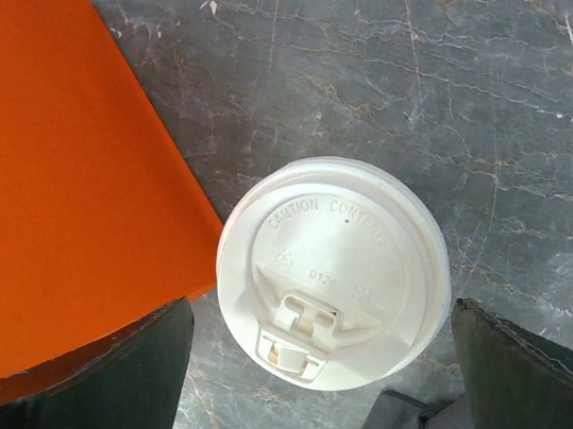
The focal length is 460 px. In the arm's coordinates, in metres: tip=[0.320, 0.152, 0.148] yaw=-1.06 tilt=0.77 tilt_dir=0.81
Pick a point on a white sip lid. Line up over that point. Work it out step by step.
White sip lid: pixel (333, 273)
Spot straight below the gripper: (335, 295)
Error right in the image ≈ 0.000 m
Error up in the image ≈ 0.008 m
Image right, in the arm's axes = (cos(yaw), sin(yaw)) = (cos(-1.06), sin(-1.06)) = (0.489, -0.872)
Image up, in the arm's axes = (-sin(yaw), cos(yaw)) = (0.872, 0.489)
Move = error right × image right + error up × image up = 0.000 × (0.489, -0.872) + 0.008 × (0.872, 0.489) = (0.007, 0.004) m
Goal = tip + move = (0.320, 0.152) + (0.007, 0.004) = (0.327, 0.156) m
Length of the move = √(0.007² + 0.004²) = 0.008 m
Lined up to begin with (within 0.02 m)? 0.008 < 0.02, so yes
